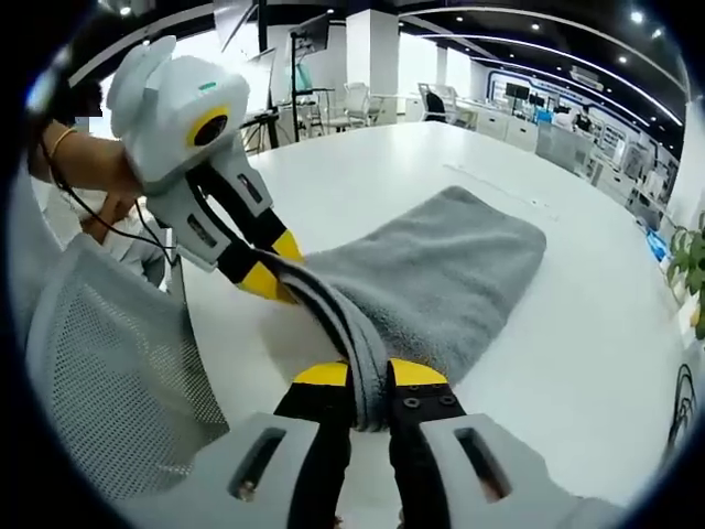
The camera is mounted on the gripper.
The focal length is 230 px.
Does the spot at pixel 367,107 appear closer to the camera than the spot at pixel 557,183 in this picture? no
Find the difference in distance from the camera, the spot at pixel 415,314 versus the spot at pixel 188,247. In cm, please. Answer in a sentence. The extra depth of the spot at pixel 415,314 over the spot at pixel 188,247 is 7.3 centimetres.
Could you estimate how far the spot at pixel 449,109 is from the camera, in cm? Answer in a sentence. The spot at pixel 449,109 has a depth from the camera of 218.1 centimetres.
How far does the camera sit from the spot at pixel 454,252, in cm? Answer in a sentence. Relative to the camera, the spot at pixel 454,252 sits at a depth of 24.7 centimetres.
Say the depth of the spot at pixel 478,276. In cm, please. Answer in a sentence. The depth of the spot at pixel 478,276 is 22.0 centimetres.
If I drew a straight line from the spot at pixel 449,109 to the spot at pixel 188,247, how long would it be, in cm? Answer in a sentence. A string stretched from the spot at pixel 449,109 to the spot at pixel 188,247 would measure 290.2 centimetres.
